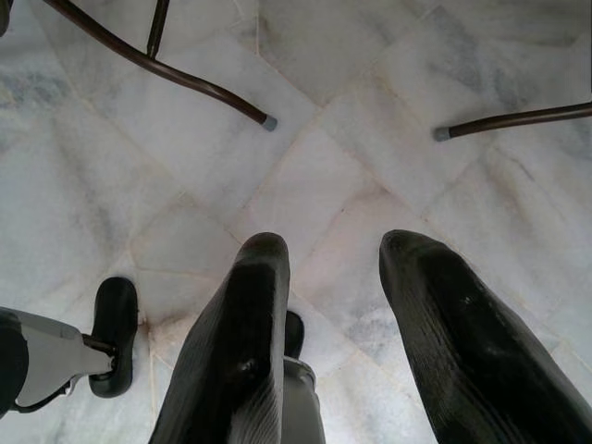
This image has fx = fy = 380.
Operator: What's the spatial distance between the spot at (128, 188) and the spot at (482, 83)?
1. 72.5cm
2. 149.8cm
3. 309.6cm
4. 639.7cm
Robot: 1.
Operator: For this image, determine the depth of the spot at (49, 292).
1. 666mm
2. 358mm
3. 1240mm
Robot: 1.
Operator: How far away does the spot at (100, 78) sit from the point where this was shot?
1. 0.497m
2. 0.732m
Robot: 2.
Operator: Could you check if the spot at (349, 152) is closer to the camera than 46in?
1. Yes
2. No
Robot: 1.
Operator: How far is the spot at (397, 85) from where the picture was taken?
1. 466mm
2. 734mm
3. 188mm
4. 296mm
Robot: 2.
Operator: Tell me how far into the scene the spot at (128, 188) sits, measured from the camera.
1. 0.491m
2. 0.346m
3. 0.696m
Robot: 3.
